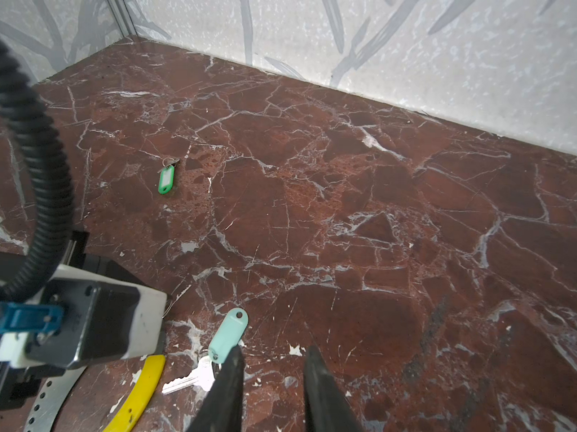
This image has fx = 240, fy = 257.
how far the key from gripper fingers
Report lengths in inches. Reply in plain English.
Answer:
The key sits 6.1 inches from the gripper's fingertips.
